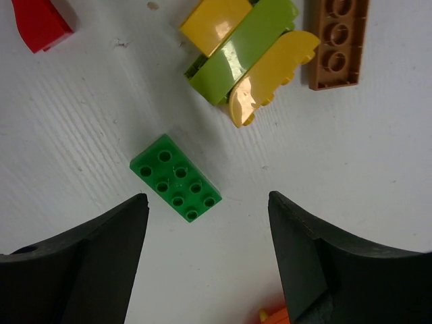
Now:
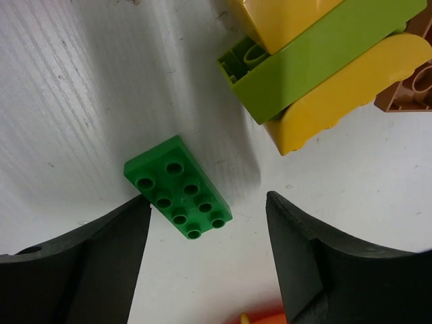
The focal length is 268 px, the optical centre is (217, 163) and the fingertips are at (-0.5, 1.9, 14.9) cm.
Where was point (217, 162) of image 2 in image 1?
[198, 151]
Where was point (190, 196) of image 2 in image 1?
[182, 179]
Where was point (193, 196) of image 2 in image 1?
[184, 180]
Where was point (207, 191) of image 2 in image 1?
[195, 175]
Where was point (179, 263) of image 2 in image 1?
[189, 252]
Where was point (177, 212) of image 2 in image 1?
[175, 195]
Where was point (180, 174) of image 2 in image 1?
[170, 161]
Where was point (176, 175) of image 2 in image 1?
[167, 162]
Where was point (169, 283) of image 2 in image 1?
[184, 276]
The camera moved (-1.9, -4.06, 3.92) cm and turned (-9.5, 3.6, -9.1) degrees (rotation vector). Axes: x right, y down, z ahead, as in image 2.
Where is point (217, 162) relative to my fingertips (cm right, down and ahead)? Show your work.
Same point in image 1: (198, 151)
Lens distortion: small
Without the rotation = (198, 151) rotated by (9.5, -3.6, 9.1) degrees = (186, 101)
Disparity in y = 101 − 162 = -61 px
Pixels from centre = 101 − 163 = -62 px
Depth = (focal length × move down − pixels from centre × move ahead) / disparity = (268 × (-4.06) − (-62) × 3.92) / (-61) = (-1088.08 − (-243.04)) / (-61) = -845.04 / (-61) = 13.9 cm
Right of the camera = (x − centre x) × depth / focal length = (217 − 217) × 13.9 / 268 = 0.0 cm
Down from the camera = (y − centre y) × depth / focal length = (162 − 163) × 13.9 / 268 = -0.1 cm
From the fingertips = (right, down, depth) − fingertips = (0.0, -0.1, 13.9) − (-0.5, 1.9, 14.9) = (0.5, -2.0, -1.0) cm
Would the fingertips close on that exact spot? no
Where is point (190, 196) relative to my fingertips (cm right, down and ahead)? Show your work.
Same point in image 1: (182, 179)
Lens distortion: small
Without the rotation = (182, 179) rotated by (9.5, -3.6, 9.1) degrees = (166, 127)
Disparity in y = 127 − 196 = -69 px
Pixels from centre = 127 − 163 = -36 px
Depth = (focal length × move down − pixels from centre × move ahead) / disparity = (268 × (-4.06) − (-36) × 3.92) / (-69) = (-1088.08 − (-141.12)) / (-69) = -946.96 / (-69) = 13.7 cm
Right of the camera = (x − centre x) × depth / focal length = (190 − 217) × 13.7 / 268 = -1.4 cm
Down from the camera = (y − centre y) × depth / focal length = (196 − 163) × 13.7 / 268 = 1.7 cm
From the fingertips = (right, down, depth) − fingertips = (-1.4, 1.7, 13.7) − (-0.5, 1.9, 14.9) = (-0.9, -0.2, -1.2) cm
Would the fingertips close on that exact spot? maybe
